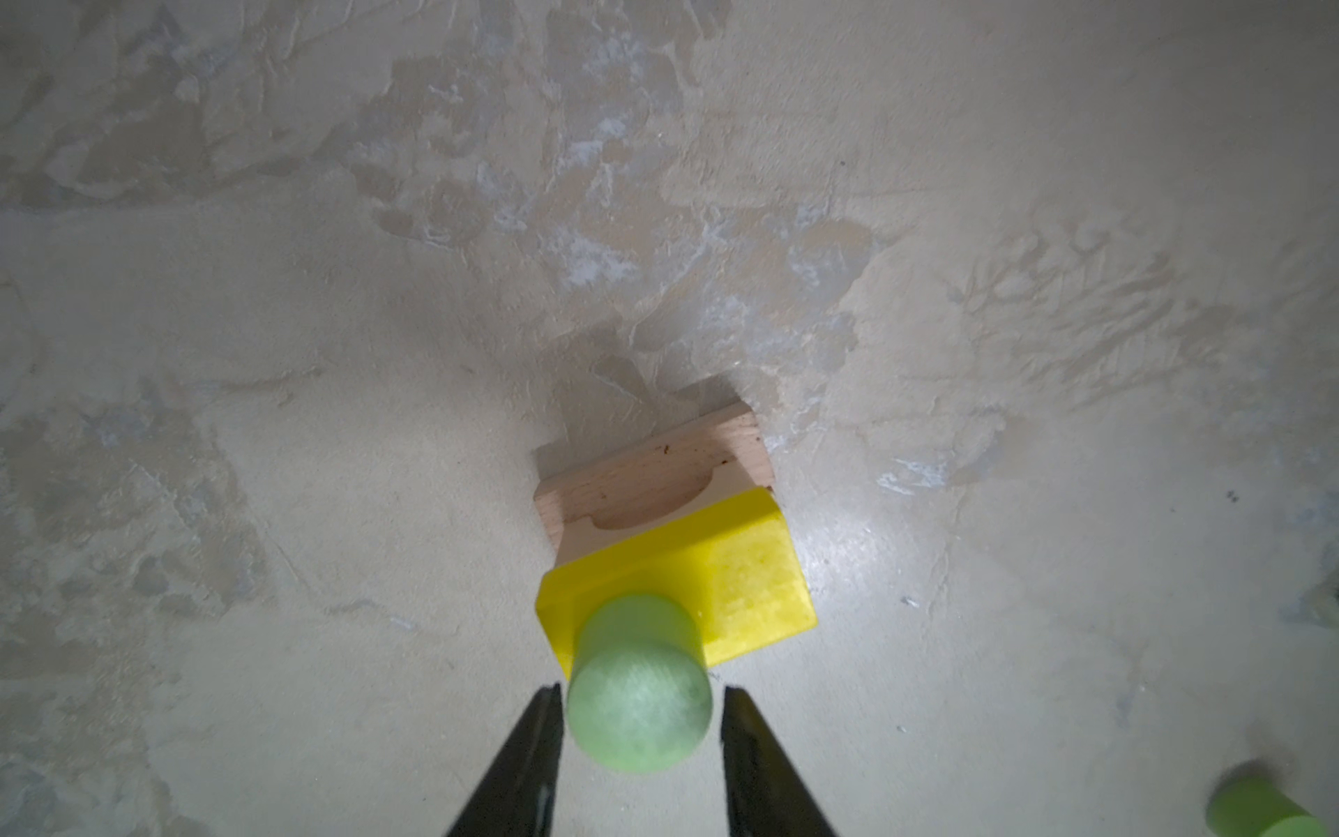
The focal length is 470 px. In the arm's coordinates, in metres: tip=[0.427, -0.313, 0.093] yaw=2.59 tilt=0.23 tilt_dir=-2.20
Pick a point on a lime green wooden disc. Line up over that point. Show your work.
Lime green wooden disc: pixel (637, 713)
Going straight down, the gripper lands at: (639, 675)
Error right in the picture ≈ 0.000 m
Error up in the picture ≈ -0.002 m
Picture right, in the arm's axes = (cos(yaw), sin(yaw)) = (cos(2.59), sin(2.59)) = (-0.852, 0.524)
Picture up, in the arm's axes = (-sin(yaw), cos(yaw)) = (-0.524, -0.852)
Move = error right * picture right + error up * picture up = 0.000 * (-0.852, 0.524) + (-0.002) * (-0.524, -0.852) = (0.001, 0.002) m
Goal = tip + move = (0.427, -0.313) + (0.001, 0.002) = (0.428, -0.311) m
Distance to move = sqrt(0.001^2 + 0.002^2) = 0.002 m
Lined up before moving (within 0.02 m)? 0.002 < 0.02, so yes
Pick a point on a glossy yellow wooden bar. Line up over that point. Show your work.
Glossy yellow wooden bar: pixel (724, 579)
Going straight down, the gripper lands at: (639, 675)
Error right in the picture ≈ 0.020 m
Error up in the picture ≈ 0.011 m
Picture right, in the arm's axes = (cos(yaw), sin(yaw)) = (cos(2.59), sin(2.59)) = (-0.852, 0.524)
Picture up, in the arm's axes = (-sin(yaw), cos(yaw)) = (-0.524, -0.852)
Move = error right * picture right + error up * picture up = 0.020 * (-0.852, 0.524) + 0.011 * (-0.524, -0.852) = (-0.023, 0.001) m
Goal = tip + move = (0.427, -0.313) + (-0.023, 0.001) = (0.404, -0.312) m
Distance to move = sqrt((-0.023)^2 + 0.001^2) = 0.023 m
Lined up before moving (within 0.02 m)? 0.023 >= 0.02, so no
